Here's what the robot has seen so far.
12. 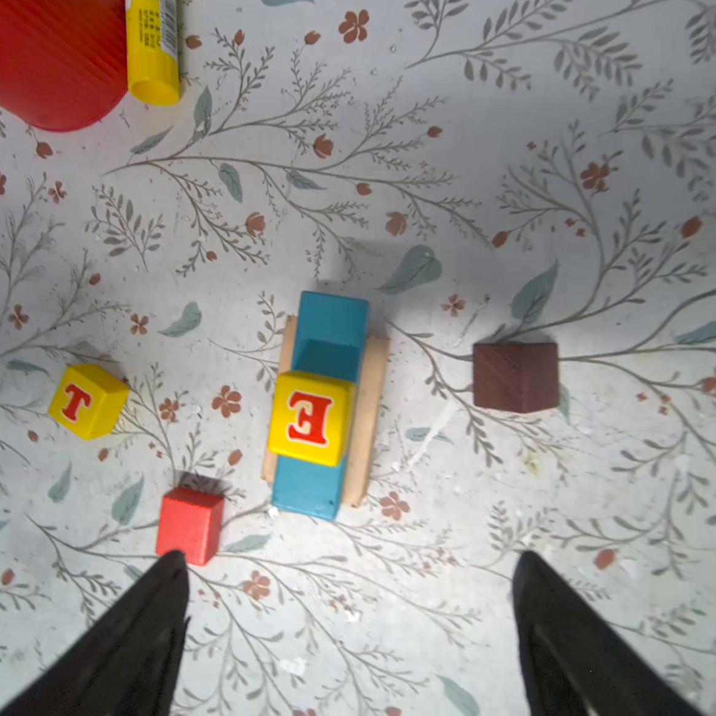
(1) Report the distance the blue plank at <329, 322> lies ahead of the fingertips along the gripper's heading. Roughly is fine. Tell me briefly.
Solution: Roughly 10 centimetres ahead of the tips.
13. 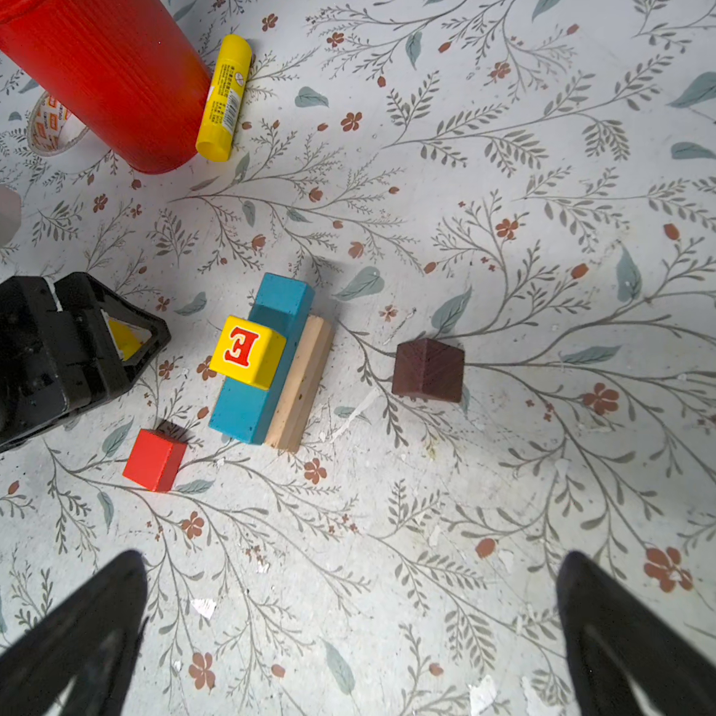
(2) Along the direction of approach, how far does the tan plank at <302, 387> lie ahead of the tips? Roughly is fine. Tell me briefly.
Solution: Still 14 centimetres.
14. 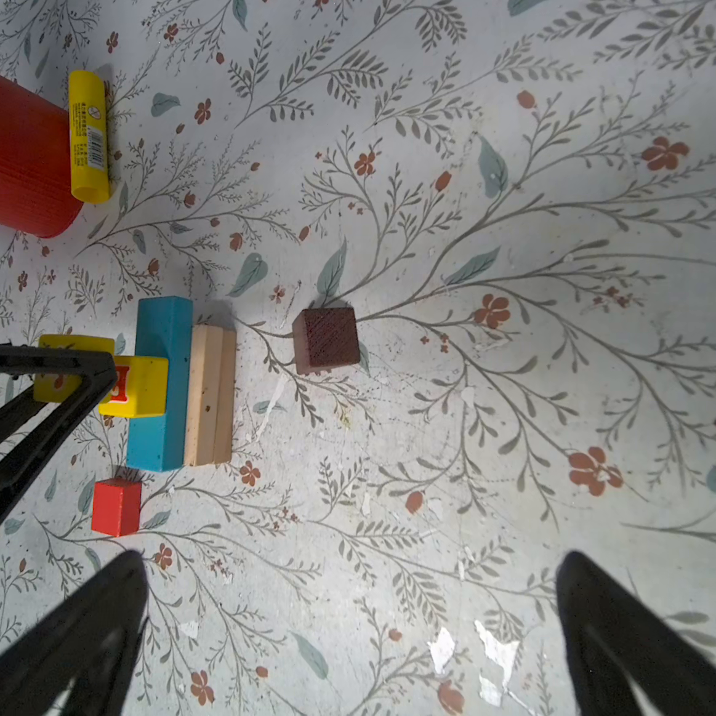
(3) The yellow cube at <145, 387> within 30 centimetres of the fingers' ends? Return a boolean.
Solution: True
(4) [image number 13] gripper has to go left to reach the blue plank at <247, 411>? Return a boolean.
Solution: True
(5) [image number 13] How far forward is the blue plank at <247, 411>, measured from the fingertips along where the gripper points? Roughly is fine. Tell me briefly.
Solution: 12 centimetres forward.
